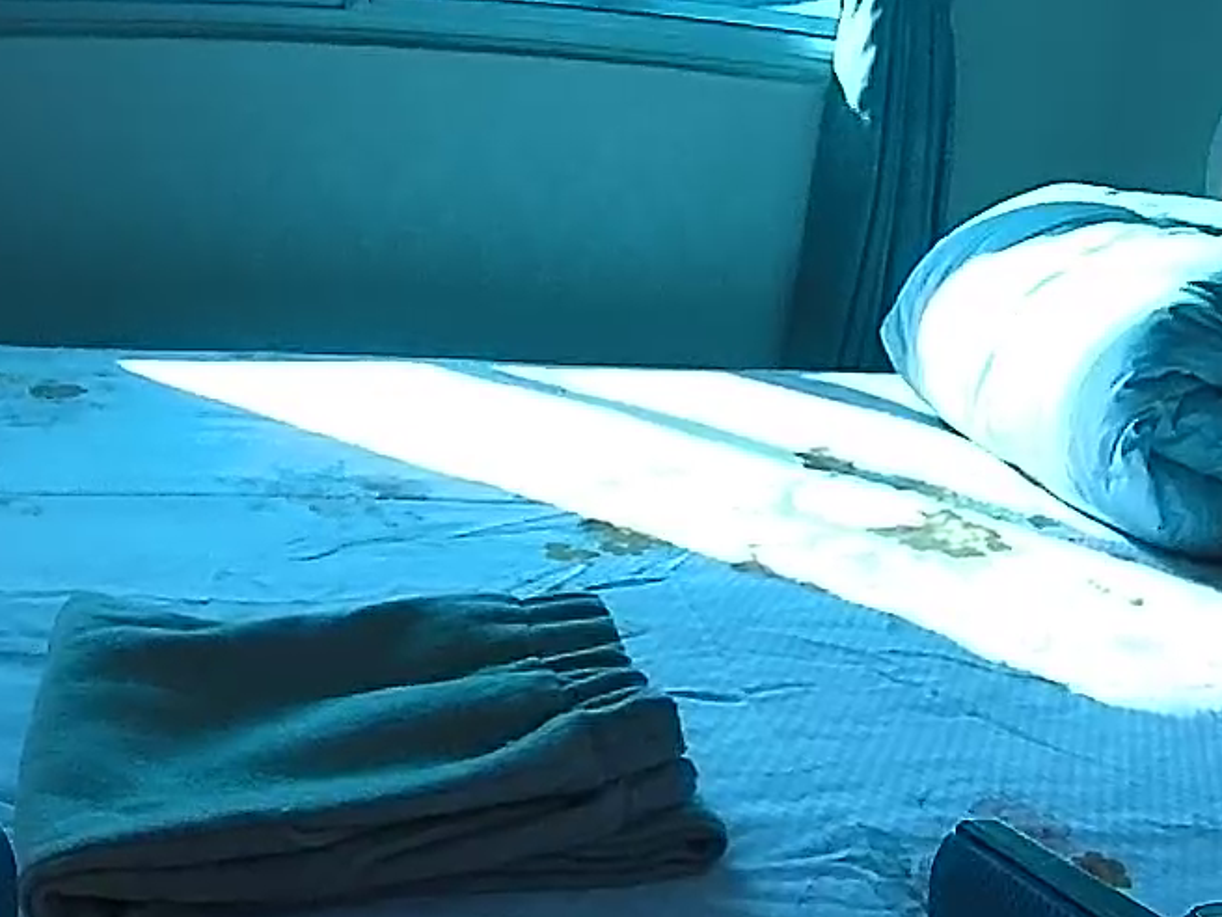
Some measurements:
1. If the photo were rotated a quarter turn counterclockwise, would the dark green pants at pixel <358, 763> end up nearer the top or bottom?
bottom
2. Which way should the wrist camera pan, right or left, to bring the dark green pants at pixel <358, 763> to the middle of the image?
left
